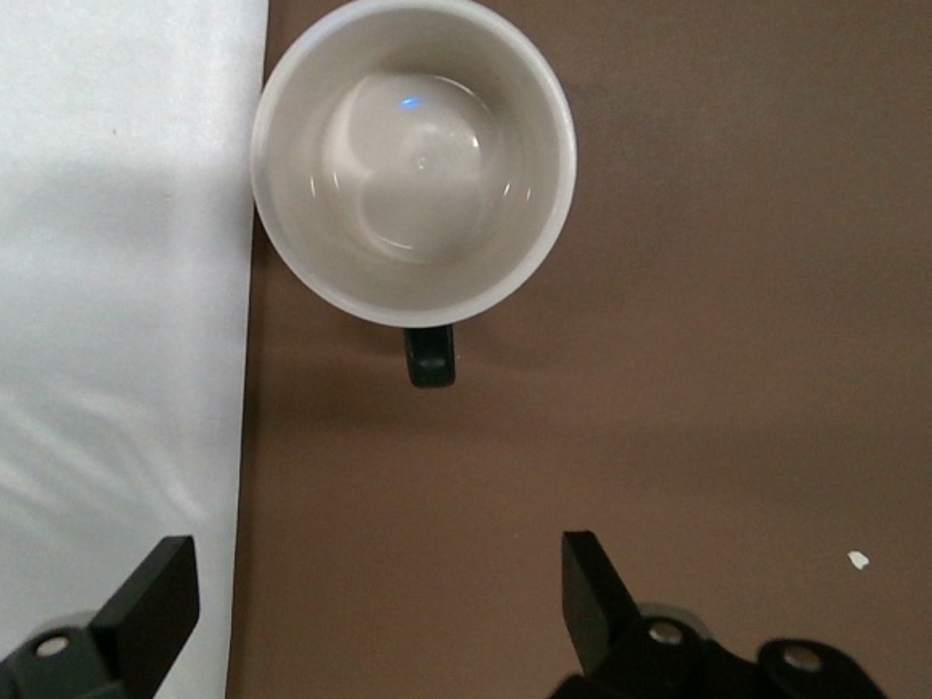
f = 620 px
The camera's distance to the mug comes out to 25.9 centimetres.
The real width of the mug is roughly 9.9 centimetres.
